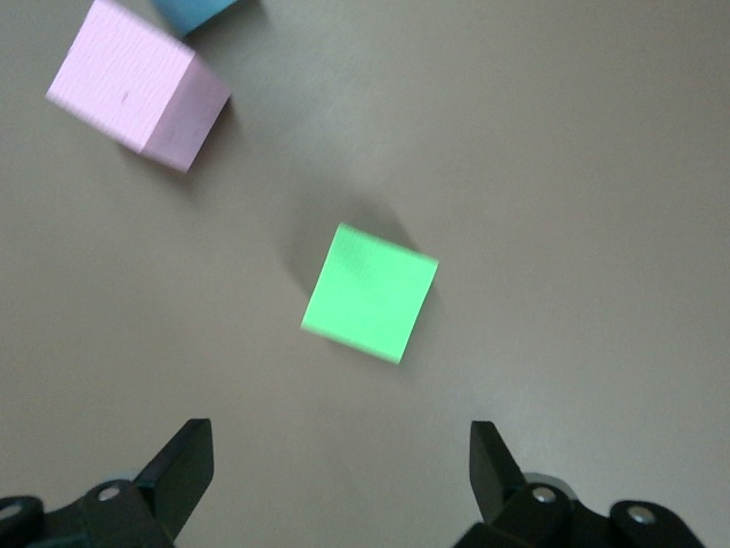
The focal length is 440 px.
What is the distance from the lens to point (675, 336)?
0.313 m

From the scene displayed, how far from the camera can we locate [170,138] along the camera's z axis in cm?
26.1

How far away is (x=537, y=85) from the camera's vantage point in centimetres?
29.7

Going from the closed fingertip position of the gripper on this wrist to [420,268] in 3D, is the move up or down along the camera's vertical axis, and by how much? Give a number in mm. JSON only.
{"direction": "up", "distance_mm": 68}

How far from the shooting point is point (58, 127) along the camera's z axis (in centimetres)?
30.0

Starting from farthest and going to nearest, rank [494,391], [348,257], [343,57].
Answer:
[494,391], [343,57], [348,257]

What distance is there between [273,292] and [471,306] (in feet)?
0.459

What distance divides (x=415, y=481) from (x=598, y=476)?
0.135 m

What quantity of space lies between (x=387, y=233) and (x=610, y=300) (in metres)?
0.165

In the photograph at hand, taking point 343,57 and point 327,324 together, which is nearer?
point 327,324

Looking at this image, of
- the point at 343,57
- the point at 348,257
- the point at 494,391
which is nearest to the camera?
the point at 348,257

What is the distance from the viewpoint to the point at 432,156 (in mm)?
302

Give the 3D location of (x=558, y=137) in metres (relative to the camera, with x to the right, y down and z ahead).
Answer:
(0.130, -0.097, 0.301)

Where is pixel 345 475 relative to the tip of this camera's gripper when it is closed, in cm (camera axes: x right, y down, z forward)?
(-0.7, 8.2, 15.9)

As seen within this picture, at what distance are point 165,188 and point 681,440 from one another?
411 millimetres

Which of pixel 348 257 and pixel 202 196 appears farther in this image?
pixel 202 196

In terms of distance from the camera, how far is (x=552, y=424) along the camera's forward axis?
32.0cm

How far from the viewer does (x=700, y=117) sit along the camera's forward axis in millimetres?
299

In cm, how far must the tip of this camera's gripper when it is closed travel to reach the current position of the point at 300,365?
15.6

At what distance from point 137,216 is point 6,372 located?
0.150 m

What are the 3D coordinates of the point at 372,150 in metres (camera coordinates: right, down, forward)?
(0.003, -0.088, 0.302)

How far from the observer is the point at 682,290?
310 millimetres

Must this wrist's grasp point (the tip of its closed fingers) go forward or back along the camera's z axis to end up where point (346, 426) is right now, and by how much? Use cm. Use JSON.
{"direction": "forward", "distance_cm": 15.6}

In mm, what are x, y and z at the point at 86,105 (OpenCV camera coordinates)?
(-154, -95, 239)

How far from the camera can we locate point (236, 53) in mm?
296

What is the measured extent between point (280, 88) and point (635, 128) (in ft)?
0.801

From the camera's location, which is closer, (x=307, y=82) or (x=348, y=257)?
(x=348, y=257)
